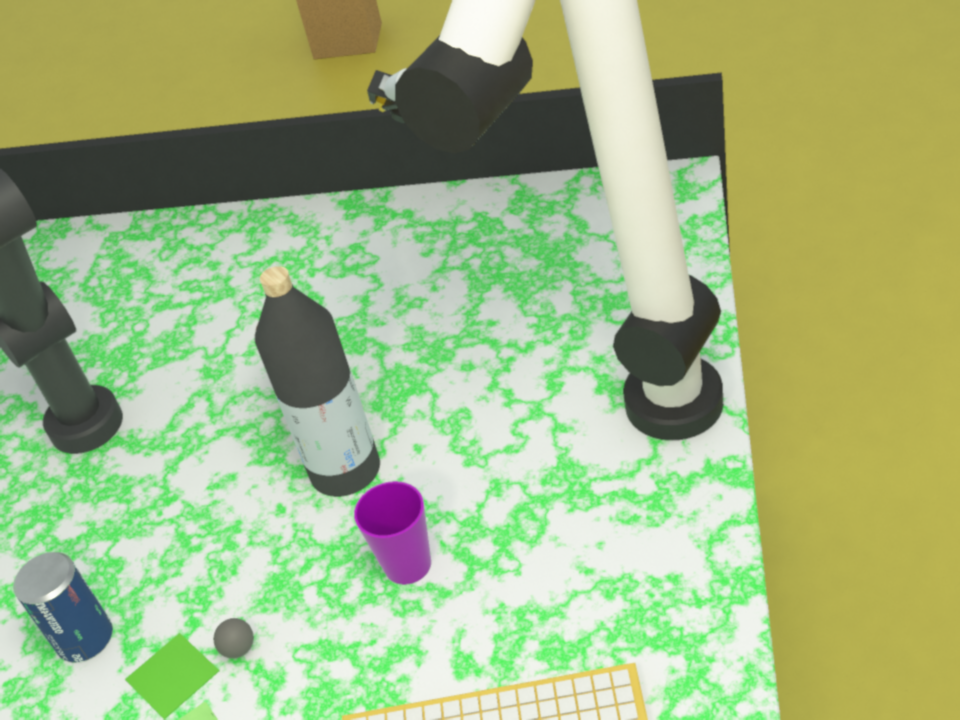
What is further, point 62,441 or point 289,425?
point 62,441

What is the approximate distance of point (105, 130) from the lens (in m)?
3.65

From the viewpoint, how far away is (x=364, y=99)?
3.55 metres

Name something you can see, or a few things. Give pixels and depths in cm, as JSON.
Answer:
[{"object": "cup", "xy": [393, 517], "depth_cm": 144.1}, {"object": "ball", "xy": [233, 638], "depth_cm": 137.7}]

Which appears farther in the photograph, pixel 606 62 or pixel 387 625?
pixel 387 625

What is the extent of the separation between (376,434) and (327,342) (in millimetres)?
239

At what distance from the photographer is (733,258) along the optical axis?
285.2 centimetres

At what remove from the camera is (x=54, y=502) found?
5.294 ft

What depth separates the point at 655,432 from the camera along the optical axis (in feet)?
4.96

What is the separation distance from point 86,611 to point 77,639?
3.4 cm

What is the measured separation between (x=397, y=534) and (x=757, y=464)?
123.8 cm

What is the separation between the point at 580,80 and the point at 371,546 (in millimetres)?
531

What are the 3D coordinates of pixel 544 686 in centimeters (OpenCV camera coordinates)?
(6.4, 32.5, 130.0)

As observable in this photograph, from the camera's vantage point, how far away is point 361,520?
1.40 metres

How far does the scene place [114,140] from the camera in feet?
6.37

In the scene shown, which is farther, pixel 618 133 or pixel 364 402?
pixel 364 402

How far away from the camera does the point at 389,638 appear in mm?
1391

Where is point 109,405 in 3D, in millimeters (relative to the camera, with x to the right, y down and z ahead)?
(-473, 58, 1670)
